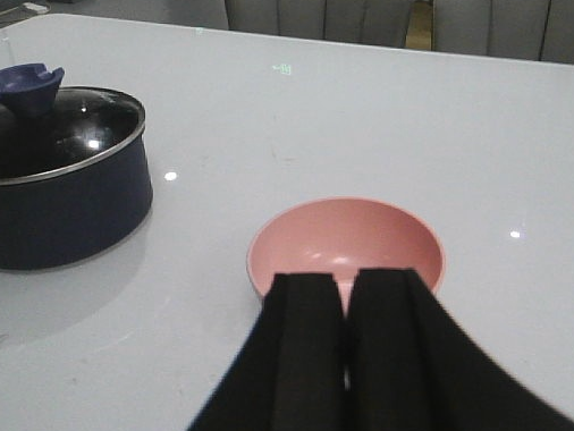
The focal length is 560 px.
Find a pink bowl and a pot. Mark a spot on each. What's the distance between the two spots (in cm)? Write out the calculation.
Pink bowl: pixel (337, 236), depth ≈ 43.6 cm
Pot: pixel (61, 185), depth ≈ 41.7 cm
Offset in the image plane ≈ 20.8 cm
Depth offset = 43.6 − 41.7 = 1.9 cm
Straight-line distance = √(offset in the image plane² + depth offset²) = √(20.8² + 1.9²) = 20.9 cm
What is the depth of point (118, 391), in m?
0.35
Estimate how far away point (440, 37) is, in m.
1.23
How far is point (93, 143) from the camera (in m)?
0.45
